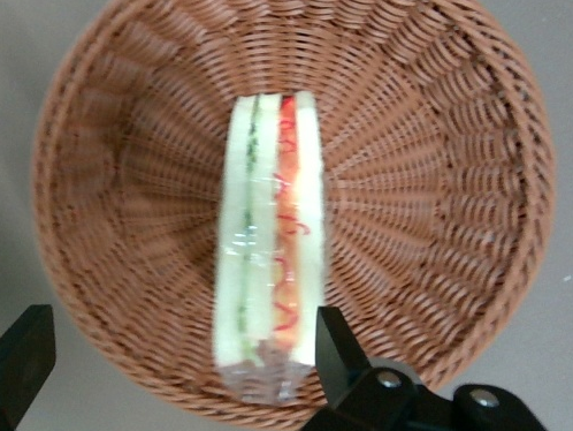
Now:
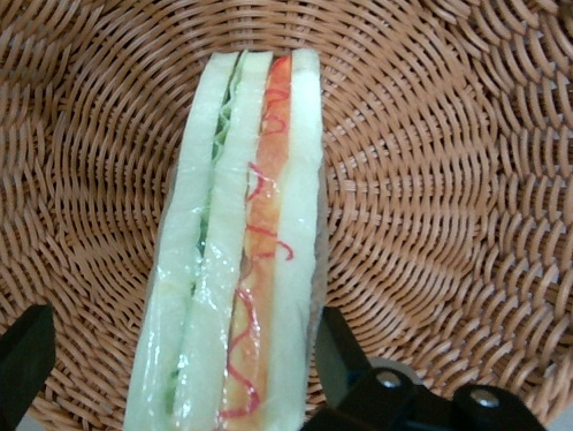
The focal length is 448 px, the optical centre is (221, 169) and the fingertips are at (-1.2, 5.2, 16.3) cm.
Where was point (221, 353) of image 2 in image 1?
[269, 293]
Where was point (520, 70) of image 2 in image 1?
[453, 95]
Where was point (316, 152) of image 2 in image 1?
[317, 163]
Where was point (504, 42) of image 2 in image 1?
[441, 76]
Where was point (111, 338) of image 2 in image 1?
[170, 313]
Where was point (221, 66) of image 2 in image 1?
[245, 106]
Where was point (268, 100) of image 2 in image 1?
[281, 129]
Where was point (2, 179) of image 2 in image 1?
[87, 197]
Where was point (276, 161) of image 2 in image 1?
[292, 171]
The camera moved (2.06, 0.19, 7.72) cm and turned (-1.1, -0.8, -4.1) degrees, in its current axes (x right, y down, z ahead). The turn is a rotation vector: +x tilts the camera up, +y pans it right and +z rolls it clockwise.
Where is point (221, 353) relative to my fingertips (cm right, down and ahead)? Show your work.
In image 1: (269, 293)
Lens distortion: small
With the camera's turn undone = (269, 293) rotated by (1.1, 0.8, 4.1) degrees = (266, 287)
Parallax in y = 287 − 353 = -66 px
Pixels from centre = 287 − 169 = 118 px
Depth = (focal length × move down − pixels from centre × move ahead) / parallax = (448 × 0.19 − 118 × 7.72) / (-66) = (85.12 − 910.96) / (-66) = -825.84 / (-66) = 12.5 cm
Right of the camera = (x − centre x) × depth / focal length = (221 − 221) × 12.5 / 448 = 0.0 cm
Down from the camera = (y − centre y) × depth / focal length = (353 − 169) × 12.5 / 448 = 5.1 cm
Offset = (right, down, depth) − fingertips = (0.0, 5.1, 12.5) − (-1.2, 5.2, 16.3) = (1.2, -0.1, -3.8) cm
Between the fingers? maybe
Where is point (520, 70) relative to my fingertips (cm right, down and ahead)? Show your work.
In image 1: (453, 95)
Lens distortion: small
With the camera's turn undone = (453, 95) rotated by (1.1, 0.8, 4.1) degrees = (467, 103)
Parallax in x = 467 − 520 = -53 px
Pixels from centre = 467 − 221 = 246 px
Depth = (focal length × move right − pixels from centre × move ahead) / parallax = (448 × 2.06 − 246 × 7.72) / (-53) = (922.88 − 1899.12) / (-53) = -976.24 / (-53) = 18.4 cm
Right of the camera = (x − centre x) × depth / focal length = (520 − 221) × 18.4 / 448 = 12.3 cm
Down from the camera = (y − centre y) × depth / focal length = (70 − 169) × 18.4 / 448 = -4.1 cm
Offset = (right, down, depth) − fingertips = (12.3, -4.1, 18.4) − (-1.2, 5.2, 16.3) = (13.5, -9.3, 2.1) cm
Between the fingers? no
